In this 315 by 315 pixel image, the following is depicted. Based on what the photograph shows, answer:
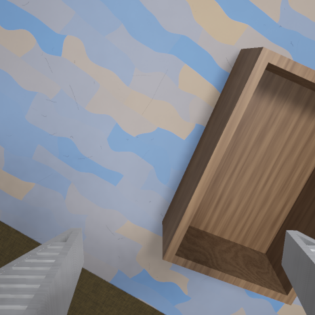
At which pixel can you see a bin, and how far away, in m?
[269,172], 0.283 m

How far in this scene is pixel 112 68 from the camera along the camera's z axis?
26.3 centimetres

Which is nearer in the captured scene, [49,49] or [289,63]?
[289,63]

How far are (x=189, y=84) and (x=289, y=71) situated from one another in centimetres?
8.2

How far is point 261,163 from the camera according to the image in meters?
0.280

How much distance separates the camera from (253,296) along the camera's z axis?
1.059ft

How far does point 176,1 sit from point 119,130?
0.353 ft

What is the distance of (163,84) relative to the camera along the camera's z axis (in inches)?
10.47

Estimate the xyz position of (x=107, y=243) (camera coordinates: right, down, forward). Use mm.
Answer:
(-45, 79, 308)

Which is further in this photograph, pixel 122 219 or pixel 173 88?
pixel 122 219

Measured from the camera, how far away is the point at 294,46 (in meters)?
0.256

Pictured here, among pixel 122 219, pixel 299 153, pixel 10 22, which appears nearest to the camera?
pixel 10 22

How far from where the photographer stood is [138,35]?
25.5cm

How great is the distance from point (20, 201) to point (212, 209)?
6.63 inches

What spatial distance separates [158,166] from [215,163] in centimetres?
7.4

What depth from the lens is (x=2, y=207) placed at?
29.8 cm

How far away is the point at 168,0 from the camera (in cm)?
24.8

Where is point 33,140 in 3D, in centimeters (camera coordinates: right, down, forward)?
(-10.2, -1.4, 28.0)
